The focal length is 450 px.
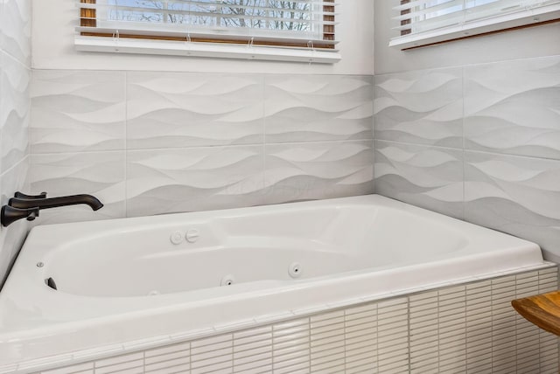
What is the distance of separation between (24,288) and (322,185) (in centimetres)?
152

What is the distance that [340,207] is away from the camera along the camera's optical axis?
87.9 inches

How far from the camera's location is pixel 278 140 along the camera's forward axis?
7.41 feet

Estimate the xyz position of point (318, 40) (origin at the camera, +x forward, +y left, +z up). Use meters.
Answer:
(2.26, -0.20, 0.74)

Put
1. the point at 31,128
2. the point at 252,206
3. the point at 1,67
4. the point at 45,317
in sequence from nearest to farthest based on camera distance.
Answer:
the point at 45,317
the point at 1,67
the point at 31,128
the point at 252,206

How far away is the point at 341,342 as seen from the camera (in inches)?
47.1

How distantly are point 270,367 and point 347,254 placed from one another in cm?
106

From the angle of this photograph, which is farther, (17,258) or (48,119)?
(48,119)

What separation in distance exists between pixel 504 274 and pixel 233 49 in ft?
4.78

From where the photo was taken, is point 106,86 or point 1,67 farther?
point 106,86

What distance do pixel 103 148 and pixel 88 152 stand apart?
63 mm

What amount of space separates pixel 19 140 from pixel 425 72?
1694 mm

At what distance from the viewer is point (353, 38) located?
240 cm

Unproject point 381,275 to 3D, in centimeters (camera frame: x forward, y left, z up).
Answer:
(128, -29, -25)

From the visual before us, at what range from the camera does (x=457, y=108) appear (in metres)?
1.90

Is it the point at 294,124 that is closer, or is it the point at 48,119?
the point at 48,119

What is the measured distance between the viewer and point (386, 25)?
2350 mm

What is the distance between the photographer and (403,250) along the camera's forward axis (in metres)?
1.97

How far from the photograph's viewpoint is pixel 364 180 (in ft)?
8.18

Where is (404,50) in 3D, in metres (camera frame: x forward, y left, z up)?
(2.20, -0.61, 0.67)

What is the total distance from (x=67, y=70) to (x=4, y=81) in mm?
617

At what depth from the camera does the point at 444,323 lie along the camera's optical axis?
4.38ft

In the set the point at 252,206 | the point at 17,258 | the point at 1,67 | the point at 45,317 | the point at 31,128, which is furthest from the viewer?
the point at 252,206
